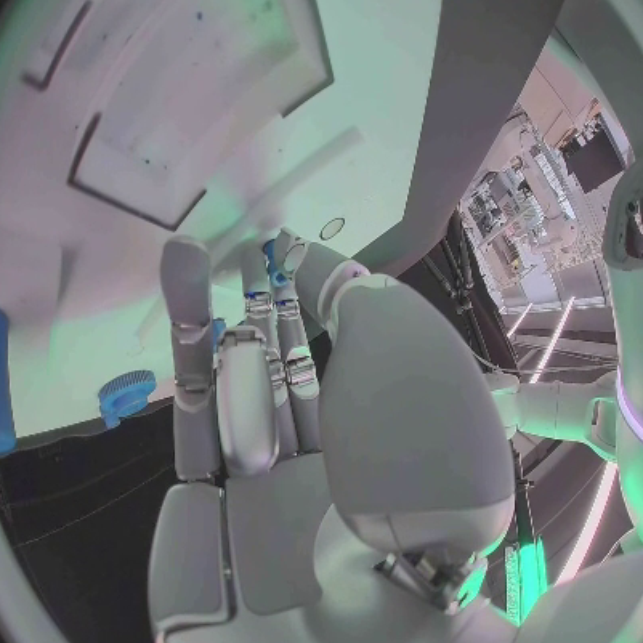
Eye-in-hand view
Operator: Find the depth of the spot at (483, 199).
A) 514.0 cm
B) 355.0 cm
C) 245.3 cm
Robot: C
Operator: For this image, determine the depth of the spot at (358, 199).
A) 26.5 cm
B) 15.4 cm
Robot: B
Operator: From where this photo was taken, how far away is the spot at (274, 135)?
A) 10.4 cm
B) 7.3 cm
Robot: B
